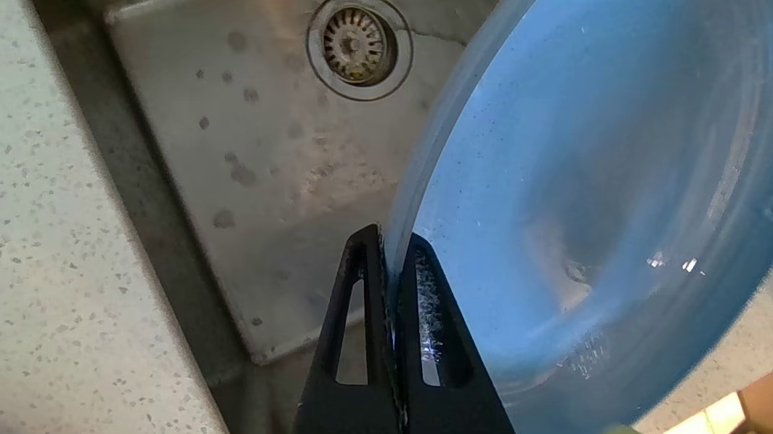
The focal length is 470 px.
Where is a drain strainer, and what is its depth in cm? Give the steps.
Pixel: (359, 41)
Opposite edges: (307, 48), (411, 48)
Span in pixels = 411 - 307 = 104 px
Physical span ≈ 11.9 cm
Depth = focal length · physical span / span in pixels = 470 · 11.9 / 104 = 53.8 cm
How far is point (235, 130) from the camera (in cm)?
48.1
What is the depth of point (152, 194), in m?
0.438
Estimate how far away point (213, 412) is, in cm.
28.1
